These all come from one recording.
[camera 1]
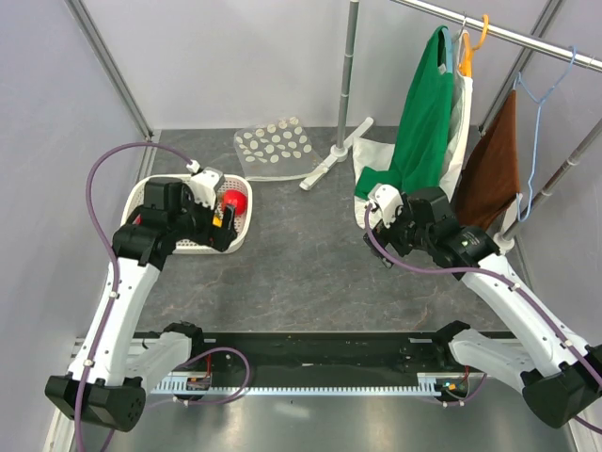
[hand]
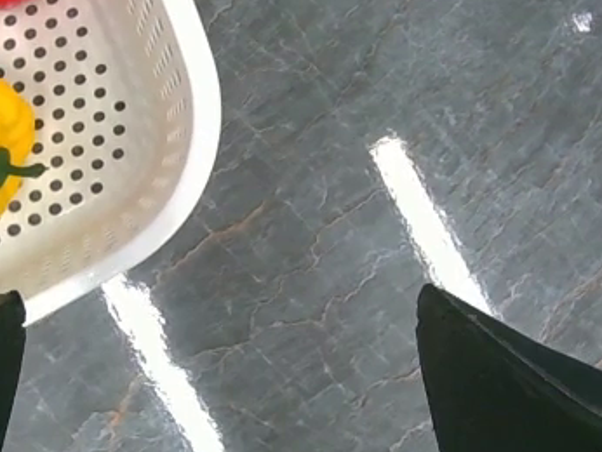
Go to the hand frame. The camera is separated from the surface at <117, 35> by 33.8 centimetres.
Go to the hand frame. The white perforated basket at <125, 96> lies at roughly 34.1 centimetres from the camera.
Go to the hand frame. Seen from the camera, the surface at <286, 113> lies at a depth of 36.1 centimetres.
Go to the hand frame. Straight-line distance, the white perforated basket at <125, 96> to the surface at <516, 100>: 20.8 centimetres.
